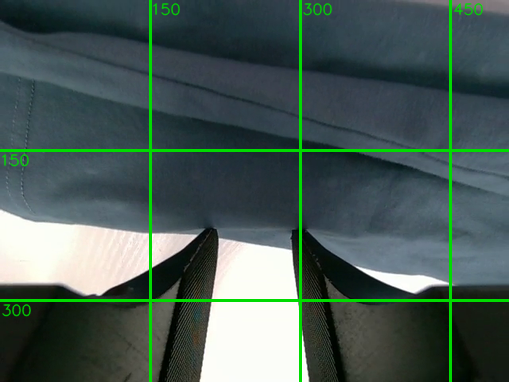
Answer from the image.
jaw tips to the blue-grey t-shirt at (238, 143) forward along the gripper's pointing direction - 1.5 cm.
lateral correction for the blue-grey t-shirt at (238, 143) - Left by 0.5 cm.
